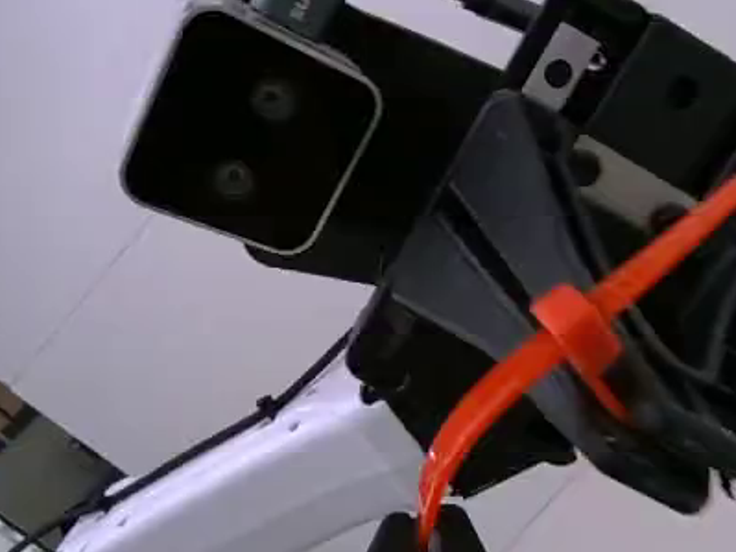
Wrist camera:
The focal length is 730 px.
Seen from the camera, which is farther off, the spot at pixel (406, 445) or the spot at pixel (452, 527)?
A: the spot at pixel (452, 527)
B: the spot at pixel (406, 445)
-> B
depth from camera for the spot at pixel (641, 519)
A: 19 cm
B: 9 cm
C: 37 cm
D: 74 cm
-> D
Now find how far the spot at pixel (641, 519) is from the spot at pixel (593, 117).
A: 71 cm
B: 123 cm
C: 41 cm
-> A
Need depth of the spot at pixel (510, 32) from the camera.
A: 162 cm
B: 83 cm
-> B
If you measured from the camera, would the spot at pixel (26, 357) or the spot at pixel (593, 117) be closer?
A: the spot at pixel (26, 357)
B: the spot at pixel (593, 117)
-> B
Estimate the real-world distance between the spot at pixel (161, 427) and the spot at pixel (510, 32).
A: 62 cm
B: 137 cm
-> A
